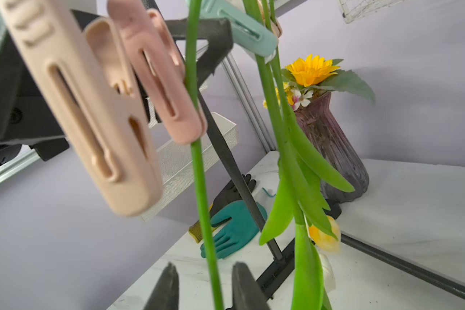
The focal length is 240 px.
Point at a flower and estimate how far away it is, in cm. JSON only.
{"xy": [312, 70], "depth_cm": 38.7}
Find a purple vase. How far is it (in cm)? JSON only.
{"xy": [317, 121], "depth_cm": 45.3}
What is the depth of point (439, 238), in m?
0.346
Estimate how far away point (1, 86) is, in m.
0.082
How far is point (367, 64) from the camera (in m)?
0.482
